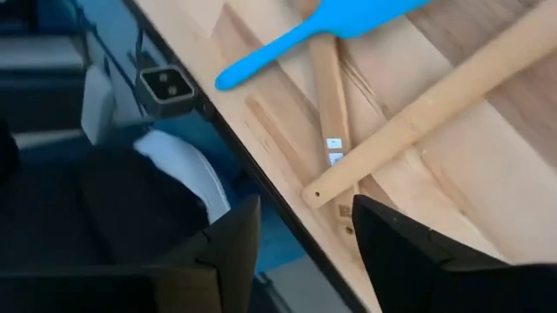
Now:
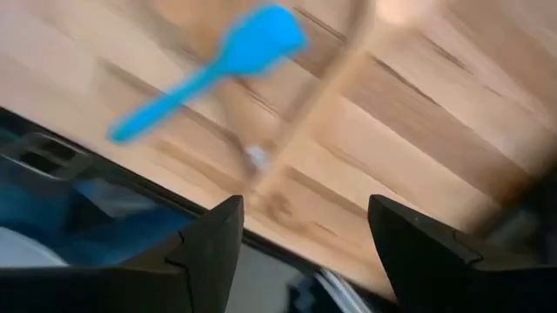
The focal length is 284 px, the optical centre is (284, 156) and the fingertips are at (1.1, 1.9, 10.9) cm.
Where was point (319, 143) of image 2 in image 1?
[422, 159]
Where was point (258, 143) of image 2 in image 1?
[341, 137]
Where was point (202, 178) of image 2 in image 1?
[277, 152]
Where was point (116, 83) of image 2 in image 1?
[232, 31]
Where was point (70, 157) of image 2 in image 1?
[185, 92]
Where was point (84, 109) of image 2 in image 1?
[206, 51]
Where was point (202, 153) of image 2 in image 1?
[283, 123]
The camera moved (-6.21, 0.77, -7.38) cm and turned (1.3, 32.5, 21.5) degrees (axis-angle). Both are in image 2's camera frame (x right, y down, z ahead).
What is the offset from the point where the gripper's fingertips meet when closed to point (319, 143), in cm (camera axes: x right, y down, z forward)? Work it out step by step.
Match in image 1: (422, 159)
Lens distortion: small
With the camera's turn undone = (422, 159) rotated by (-1.3, -32.5, -21.5) degrees = (248, 148)
Shift in x = 248 − 319 = -71 px
Pixels from centre = 248 − 284 = -36 px
Depth = (focal length × move right − pixels from centre × move ahead) / shift = (284 × (-6.21) − (-36) × (-7.38)) / (-71) = (-1763.64 − 265.68) / (-71) = -2029.32 / (-71) = 28.6 cm
Right of the camera = (x − centre x) × depth / focal length = (319 − 284) × 28.6 / 284 = 3.5 cm
Down from the camera = (y − centre y) × depth / focal length = (143 − 156) × 28.6 / 284 = -1.3 cm
Offset = (right, down, depth) − fingertips = (3.5, -1.3, 28.6) − (1.1, 1.9, 10.9) = (2.4, -3.2, 17.7) cm
Would closing now pinch that exact spot? no
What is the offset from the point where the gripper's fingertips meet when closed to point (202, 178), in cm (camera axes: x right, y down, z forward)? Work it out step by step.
Match in image 1: (277, 152)
Lens distortion: small
With the camera's turn undone = (277, 152) rotated by (-1.3, -32.5, -21.5) degrees = (98, 197)
Shift in x = 98 − 202 = -104 px
Pixels from centre = 98 − 284 = -186 px
Depth = (focal length × move right − pixels from centre × move ahead) / shift = (284 × (-6.21) − (-186) × (-7.38)) / (-104) = (-1763.64 − 1372.68) / (-104) = -3136.32 / (-104) = 30.2 cm
Right of the camera = (x − centre x) × depth / focal length = (202 − 284) × 30.2 / 284 = -8.7 cm
Down from the camera = (y − centre y) × depth / focal length = (178 − 156) × 30.2 / 284 = 2.3 cm
Offset = (right, down, depth) − fingertips = (-8.7, 2.3, 30.2) − (1.1, 1.9, 10.9) = (-9.8, 0.4, 19.3) cm
Would closing now pinch that exact spot? no
